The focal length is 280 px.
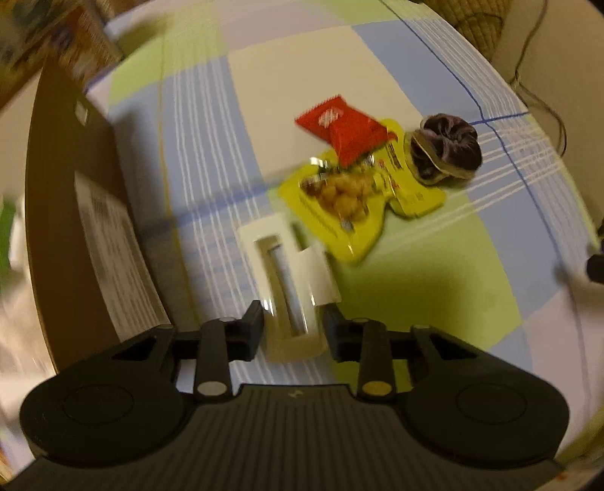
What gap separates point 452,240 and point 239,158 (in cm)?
17.0

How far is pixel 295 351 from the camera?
0.140 meters

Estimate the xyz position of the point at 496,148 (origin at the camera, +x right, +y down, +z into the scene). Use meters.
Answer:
(0.184, -0.083, 0.201)

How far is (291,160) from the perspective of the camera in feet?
0.671

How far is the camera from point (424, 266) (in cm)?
17.8

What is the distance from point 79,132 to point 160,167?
0.078 meters

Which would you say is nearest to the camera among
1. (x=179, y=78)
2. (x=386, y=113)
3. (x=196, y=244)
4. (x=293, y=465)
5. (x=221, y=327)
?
(x=293, y=465)

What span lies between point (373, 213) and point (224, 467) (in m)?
0.156

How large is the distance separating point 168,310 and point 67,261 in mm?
96

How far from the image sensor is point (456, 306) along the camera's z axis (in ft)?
0.552

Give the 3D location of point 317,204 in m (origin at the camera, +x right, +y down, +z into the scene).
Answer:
(0.014, -0.023, 0.183)

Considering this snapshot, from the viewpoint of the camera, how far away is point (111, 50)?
235mm

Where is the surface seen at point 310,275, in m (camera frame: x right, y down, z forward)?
(0.008, 0.020, 0.149)

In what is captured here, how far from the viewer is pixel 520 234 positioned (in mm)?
178

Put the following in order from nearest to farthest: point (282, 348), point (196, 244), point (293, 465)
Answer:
1. point (293, 465)
2. point (282, 348)
3. point (196, 244)

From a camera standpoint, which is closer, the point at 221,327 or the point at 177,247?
the point at 221,327

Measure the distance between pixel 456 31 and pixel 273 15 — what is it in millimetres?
238

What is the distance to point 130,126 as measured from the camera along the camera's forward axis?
8.90 inches

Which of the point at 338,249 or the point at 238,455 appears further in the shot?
the point at 338,249

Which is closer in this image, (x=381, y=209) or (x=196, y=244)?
(x=381, y=209)

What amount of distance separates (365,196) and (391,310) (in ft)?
0.247

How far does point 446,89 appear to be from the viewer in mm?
220

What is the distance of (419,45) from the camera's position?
0.239 m
